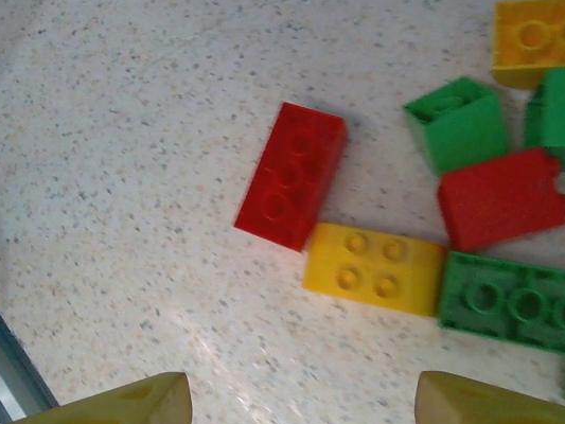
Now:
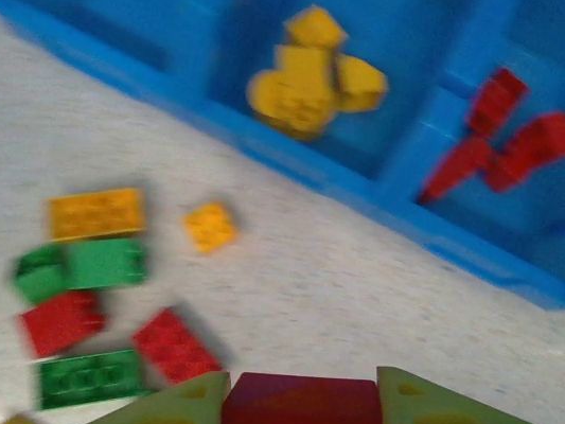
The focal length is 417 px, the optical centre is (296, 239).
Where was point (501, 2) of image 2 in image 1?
out of view
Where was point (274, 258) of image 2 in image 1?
out of view
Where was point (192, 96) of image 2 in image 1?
out of view
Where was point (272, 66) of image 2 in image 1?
out of view
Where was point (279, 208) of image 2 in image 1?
out of view
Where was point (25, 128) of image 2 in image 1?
out of view
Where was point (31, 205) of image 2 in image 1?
[436, 28]
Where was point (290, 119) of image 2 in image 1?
out of view
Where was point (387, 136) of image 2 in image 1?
out of view
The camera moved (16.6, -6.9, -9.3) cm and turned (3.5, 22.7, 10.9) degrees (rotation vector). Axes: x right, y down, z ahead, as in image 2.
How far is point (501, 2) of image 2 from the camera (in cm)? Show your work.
Match in image 1: out of view, so can't triangulate
Depth ≈ 25.3 cm
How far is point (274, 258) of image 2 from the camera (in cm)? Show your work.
Match in image 1: out of view, so can't triangulate
Depth ≈ 32.3 cm
